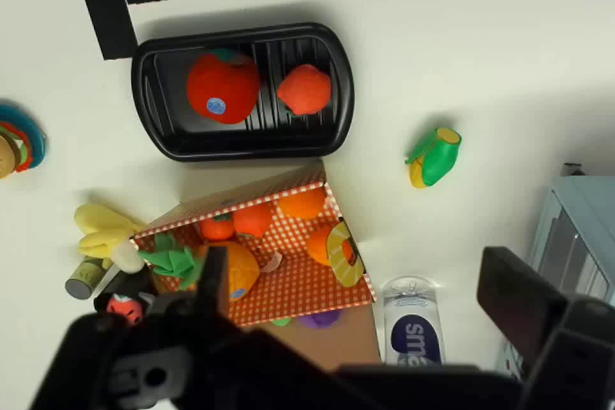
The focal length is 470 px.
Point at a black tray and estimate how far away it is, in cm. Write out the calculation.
Location: (275, 135)
Edges: (136, 107), (352, 85)
Size in the image = √((352 - 136)² + (107 - 85)²) = 217 px
Actual size ≈ 26.1 cm
Distance = focal length · actual size / size in the image = 470 · 26.1 / 217 = 56.5 cm
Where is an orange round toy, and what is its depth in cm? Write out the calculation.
Location: (250, 218)
Edges: (233, 220), (271, 220)
Size in the image = 271 - 233 = 38 px
Actual size ≈ 4.9 cm
Distance = focal length · actual size / size in the image = 470 · 4.9 / 38 = 60.6 cm
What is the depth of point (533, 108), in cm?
50.0
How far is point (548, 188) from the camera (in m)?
0.547
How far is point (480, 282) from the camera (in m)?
0.162
